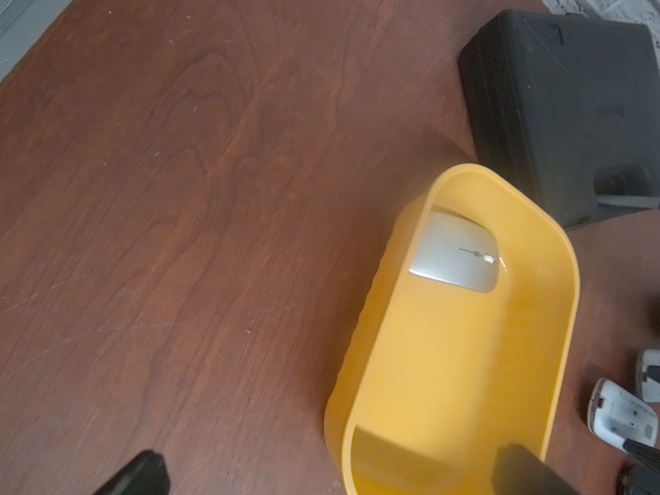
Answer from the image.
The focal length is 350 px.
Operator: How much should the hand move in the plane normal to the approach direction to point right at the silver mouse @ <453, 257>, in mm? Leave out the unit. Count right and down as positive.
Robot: 101, 45
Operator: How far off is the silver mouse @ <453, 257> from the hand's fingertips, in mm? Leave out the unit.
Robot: 231
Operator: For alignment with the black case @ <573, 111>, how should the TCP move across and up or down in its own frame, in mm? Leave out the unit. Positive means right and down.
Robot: 223, -57
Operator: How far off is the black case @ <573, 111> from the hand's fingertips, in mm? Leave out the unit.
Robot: 369
